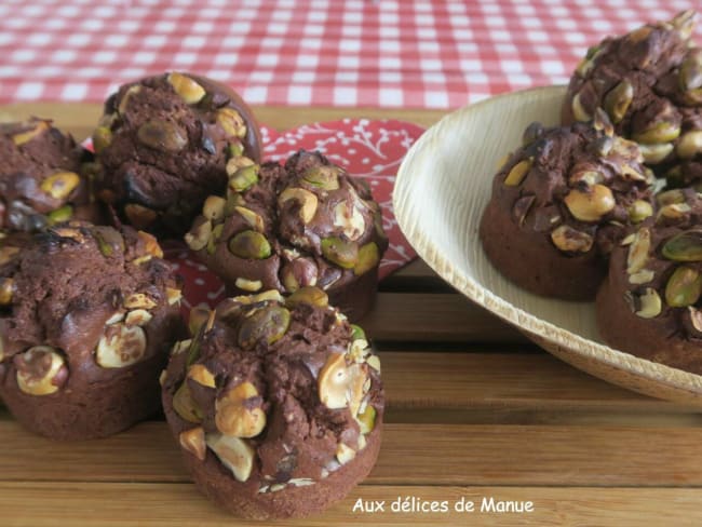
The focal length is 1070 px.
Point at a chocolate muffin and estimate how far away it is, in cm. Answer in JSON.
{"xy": [274, 404], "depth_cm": 30.3}
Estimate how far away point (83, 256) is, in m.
0.334
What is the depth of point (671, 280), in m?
0.330
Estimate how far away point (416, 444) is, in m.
0.350
